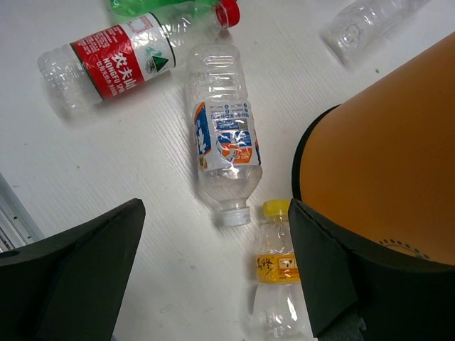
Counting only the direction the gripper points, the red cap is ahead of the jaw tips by 27.6 cm.
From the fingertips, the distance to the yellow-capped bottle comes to 23.5 cm.
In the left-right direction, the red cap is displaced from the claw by 1.1 cm to the right.
